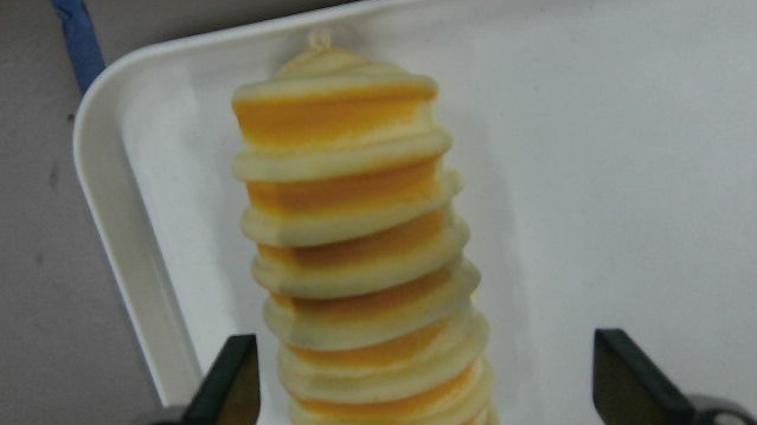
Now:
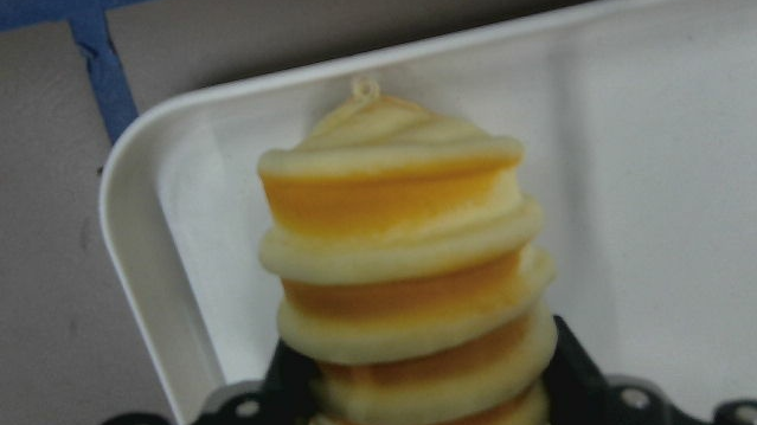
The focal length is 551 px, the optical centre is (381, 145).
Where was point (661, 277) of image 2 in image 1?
[530, 197]
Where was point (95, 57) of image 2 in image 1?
[70, 19]
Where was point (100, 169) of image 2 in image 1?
[71, 115]
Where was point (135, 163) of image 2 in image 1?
[104, 107]
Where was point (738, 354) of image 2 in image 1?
[591, 259]
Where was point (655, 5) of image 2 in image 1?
out of view
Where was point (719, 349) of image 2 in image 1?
[577, 255]
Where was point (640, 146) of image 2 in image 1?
[510, 93]
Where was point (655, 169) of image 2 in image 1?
[522, 111]
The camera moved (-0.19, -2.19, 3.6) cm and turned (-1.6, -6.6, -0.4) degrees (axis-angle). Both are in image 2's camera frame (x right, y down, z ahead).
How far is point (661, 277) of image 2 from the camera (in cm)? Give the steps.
Match in image 1: (530, 197)
Lens distortion: small
With the camera's turn undone = (530, 197) rotated by (1.6, 6.6, 0.4) degrees = (600, 185)
Parallax in y = 185 - 277 = -92 px
Pixels from centre = 185 - 145 = 40 px
Depth = (focal length * move down - pixels from centre * move ahead) / parallax = (551 * (-2.19) - 40 * 3.6) / (-92) = (-1206.69 - 144) / (-92) = -1350.69 / (-92) = 14.7 cm
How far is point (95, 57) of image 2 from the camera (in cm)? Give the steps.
Match in image 1: (70, 19)
Lens distortion: small
With the camera's turn undone = (70, 19) rotated by (1.6, 6.6, 0.4) degrees = (148, 8)
Parallax in x = 148 - 95 = 53 px
Pixels from centre = 148 - 381 = -233 px
Depth = (focal length * move right - pixels from centre * move ahead) / parallax = (551 * (-0.19) - (-233) * 3.6) / 53 = (-104.69 - (-838.8)) / 53 = 734.11 / 53 = 13.9 cm
